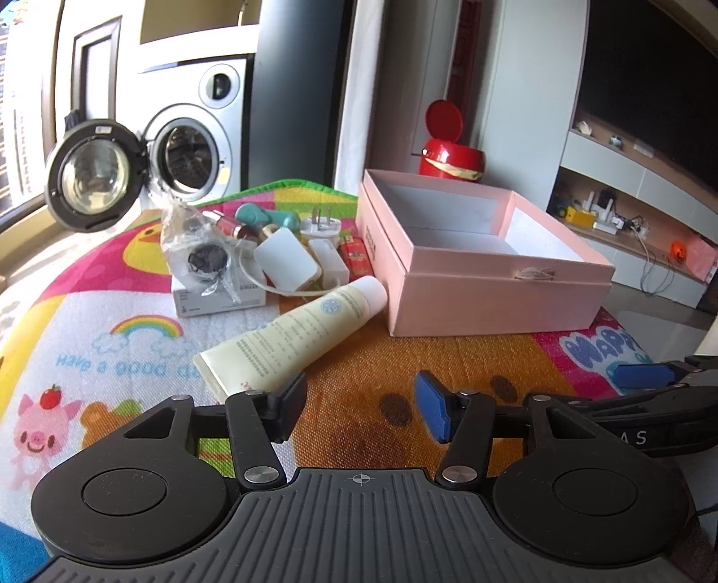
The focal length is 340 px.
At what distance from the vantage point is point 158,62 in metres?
0.987

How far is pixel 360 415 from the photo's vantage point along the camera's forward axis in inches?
6.94

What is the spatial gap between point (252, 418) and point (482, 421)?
0.062 m

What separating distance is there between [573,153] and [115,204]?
2.209 meters

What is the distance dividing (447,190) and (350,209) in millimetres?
125

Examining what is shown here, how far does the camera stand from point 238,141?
3.750 ft

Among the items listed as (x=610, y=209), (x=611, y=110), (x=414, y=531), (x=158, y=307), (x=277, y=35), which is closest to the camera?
(x=414, y=531)

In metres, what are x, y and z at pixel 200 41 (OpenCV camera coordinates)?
(-0.634, -1.014, 0.940)

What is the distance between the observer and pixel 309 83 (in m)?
1.010

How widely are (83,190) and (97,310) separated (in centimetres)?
145.0

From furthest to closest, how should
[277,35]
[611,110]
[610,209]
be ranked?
[610,209] → [611,110] → [277,35]

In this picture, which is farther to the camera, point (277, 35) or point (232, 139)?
point (232, 139)

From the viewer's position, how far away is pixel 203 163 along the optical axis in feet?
4.108

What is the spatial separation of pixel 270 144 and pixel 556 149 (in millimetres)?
1343

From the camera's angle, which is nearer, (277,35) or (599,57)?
(277,35)

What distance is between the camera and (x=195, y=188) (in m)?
1.306

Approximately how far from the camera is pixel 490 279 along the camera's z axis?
21.5 cm

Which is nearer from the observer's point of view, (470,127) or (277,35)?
(277,35)

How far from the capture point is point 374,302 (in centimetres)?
23.1

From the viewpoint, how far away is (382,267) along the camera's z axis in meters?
0.260

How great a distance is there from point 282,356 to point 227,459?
0.224 feet

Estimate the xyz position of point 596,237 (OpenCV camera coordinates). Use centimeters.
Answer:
(136.7, -33.6, 157.7)

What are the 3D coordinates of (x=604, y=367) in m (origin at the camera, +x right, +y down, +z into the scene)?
(0.207, 0.061, 0.226)
